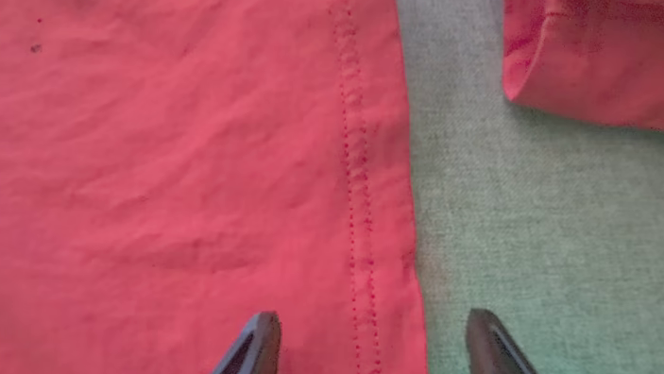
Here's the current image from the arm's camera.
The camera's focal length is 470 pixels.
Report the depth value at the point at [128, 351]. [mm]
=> 104 mm
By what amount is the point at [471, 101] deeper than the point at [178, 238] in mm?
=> 23 mm
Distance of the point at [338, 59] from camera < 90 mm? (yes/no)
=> no
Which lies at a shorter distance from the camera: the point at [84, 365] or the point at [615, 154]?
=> the point at [84, 365]
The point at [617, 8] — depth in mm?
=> 117 mm
